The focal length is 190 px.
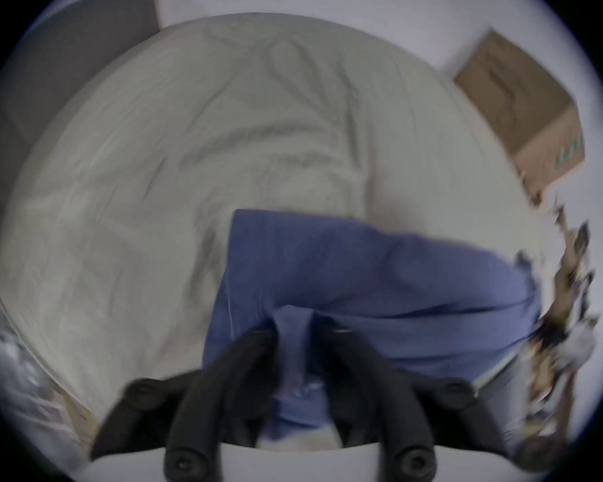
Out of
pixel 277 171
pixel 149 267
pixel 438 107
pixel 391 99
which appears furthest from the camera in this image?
pixel 438 107

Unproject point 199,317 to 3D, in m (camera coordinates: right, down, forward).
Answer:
(-0.064, 0.048, 0.103)

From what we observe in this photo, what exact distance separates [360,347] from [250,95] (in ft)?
0.802

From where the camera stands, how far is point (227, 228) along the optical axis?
123 mm

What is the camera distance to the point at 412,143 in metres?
0.203

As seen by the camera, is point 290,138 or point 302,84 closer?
point 290,138

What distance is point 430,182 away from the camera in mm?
187

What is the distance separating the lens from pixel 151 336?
0.090m

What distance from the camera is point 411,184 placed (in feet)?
0.577

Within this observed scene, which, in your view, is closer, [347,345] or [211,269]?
[347,345]

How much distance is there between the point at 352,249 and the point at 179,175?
0.471 ft

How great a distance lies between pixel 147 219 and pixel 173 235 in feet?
0.090

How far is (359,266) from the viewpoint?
127 millimetres

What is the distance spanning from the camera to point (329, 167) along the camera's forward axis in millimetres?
155

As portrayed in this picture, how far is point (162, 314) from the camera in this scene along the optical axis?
9.7cm

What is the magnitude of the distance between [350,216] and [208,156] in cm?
12.5

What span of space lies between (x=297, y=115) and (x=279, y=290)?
168 mm

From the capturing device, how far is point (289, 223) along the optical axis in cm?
12.6

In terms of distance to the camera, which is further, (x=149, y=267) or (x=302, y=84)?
(x=302, y=84)

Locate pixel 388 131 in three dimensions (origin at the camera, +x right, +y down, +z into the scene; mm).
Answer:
(107, -134, 196)

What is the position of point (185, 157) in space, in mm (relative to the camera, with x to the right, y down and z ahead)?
(-97, -70, 132)

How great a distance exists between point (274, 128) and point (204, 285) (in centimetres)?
14.6

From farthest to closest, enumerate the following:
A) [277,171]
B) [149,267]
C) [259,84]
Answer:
1. [259,84]
2. [277,171]
3. [149,267]
